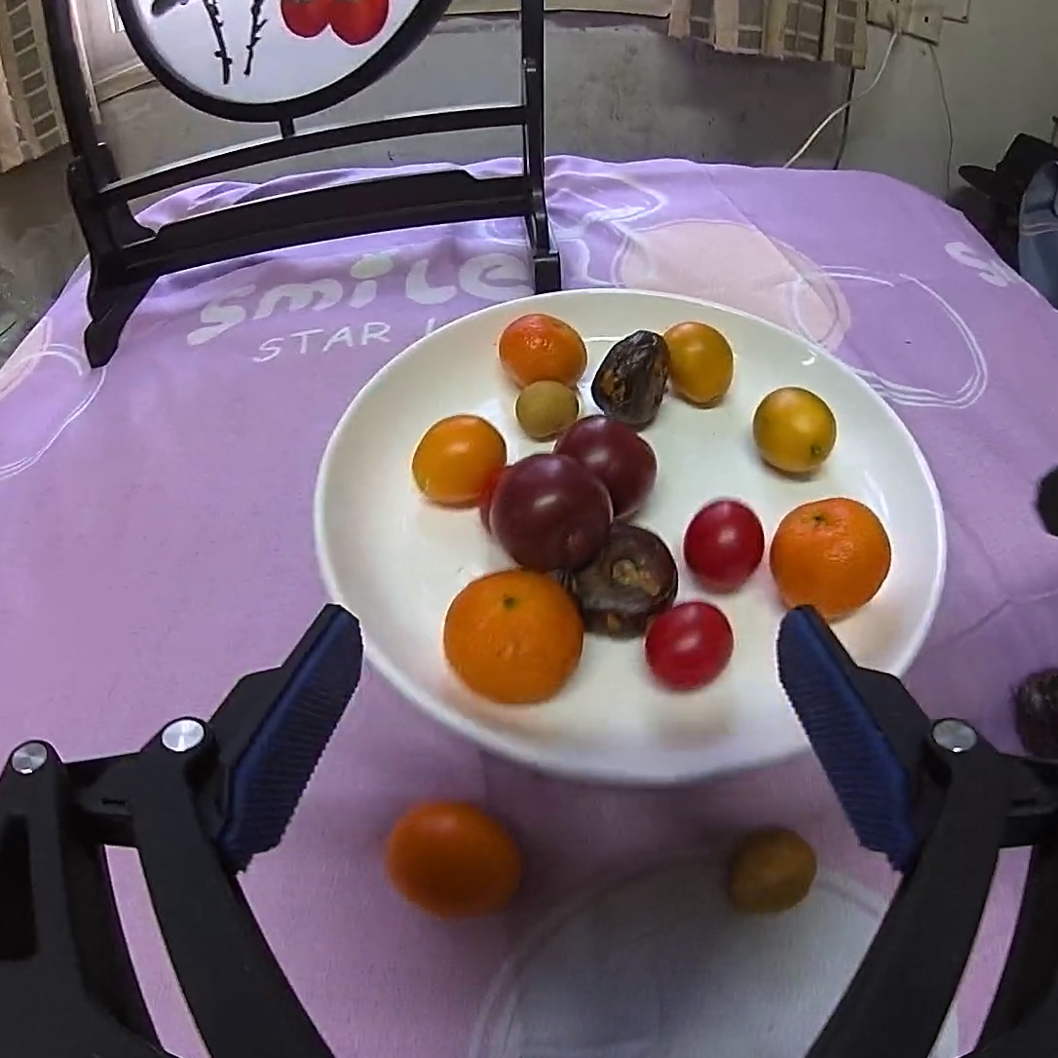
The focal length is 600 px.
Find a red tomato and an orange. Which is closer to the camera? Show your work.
Red tomato: pixel (725, 543), depth ≈ 19.9 cm
Orange: pixel (509, 630), depth ≈ 17.1 cm
Comparison: 17.1 < 19.9
Answer: orange
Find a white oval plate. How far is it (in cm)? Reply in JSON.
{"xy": [395, 555], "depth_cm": 22.5}
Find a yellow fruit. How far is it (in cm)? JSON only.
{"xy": [796, 424], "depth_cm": 24.2}
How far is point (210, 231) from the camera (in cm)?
36.9
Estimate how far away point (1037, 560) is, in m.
0.23
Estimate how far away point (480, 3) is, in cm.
75.4
